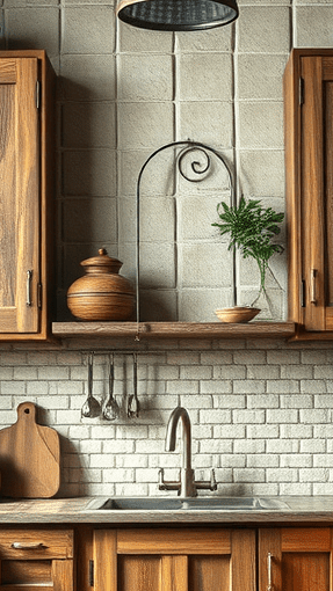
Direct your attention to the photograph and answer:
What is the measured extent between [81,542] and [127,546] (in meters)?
0.16

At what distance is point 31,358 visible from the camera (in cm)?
398

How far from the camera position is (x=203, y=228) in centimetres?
403

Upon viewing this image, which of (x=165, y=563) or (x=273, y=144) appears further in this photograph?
(x=273, y=144)

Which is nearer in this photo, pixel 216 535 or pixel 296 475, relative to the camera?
pixel 216 535

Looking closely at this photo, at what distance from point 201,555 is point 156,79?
193cm

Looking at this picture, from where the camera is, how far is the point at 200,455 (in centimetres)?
392

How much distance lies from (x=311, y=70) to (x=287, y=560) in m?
1.78

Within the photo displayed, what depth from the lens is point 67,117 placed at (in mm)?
4065

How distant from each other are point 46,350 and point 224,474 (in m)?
0.87

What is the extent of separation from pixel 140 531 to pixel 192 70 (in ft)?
6.19

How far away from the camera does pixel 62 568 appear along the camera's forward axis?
3.31m

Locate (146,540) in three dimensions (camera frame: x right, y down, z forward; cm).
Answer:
(-7, 84, 331)

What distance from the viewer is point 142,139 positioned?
4062 millimetres

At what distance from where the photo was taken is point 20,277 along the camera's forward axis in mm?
3614

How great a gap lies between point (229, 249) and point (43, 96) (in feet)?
3.06

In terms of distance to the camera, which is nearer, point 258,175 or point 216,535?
point 216,535

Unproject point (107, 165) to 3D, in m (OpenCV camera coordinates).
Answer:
(-0.24, -0.52, 4.05)

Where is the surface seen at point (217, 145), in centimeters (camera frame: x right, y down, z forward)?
(21, -60, 405)

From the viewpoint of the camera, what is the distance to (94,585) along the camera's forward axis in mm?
3316

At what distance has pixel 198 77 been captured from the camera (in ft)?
13.4
